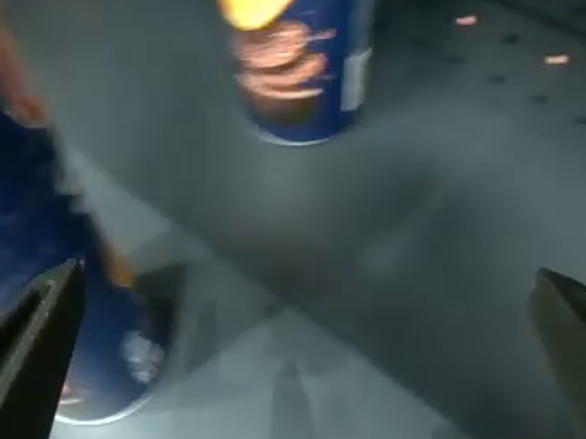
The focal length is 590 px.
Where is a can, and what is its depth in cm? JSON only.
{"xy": [298, 20], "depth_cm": 26.2}
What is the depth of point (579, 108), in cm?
28.8
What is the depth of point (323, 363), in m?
0.270
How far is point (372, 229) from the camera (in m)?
0.302
